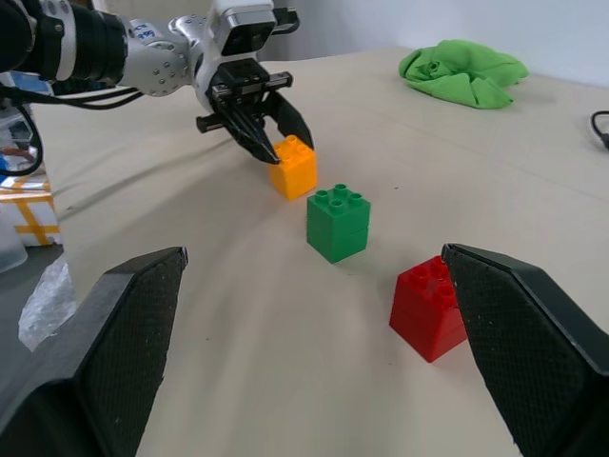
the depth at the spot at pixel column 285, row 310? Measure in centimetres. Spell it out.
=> Twenty-two centimetres.
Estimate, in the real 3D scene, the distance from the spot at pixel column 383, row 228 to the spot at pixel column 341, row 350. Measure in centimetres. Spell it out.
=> Twelve centimetres.
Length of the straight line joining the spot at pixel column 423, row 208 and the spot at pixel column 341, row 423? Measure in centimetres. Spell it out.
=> Nineteen centimetres.
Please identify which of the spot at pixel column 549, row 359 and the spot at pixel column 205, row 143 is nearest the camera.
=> The spot at pixel column 549, row 359.
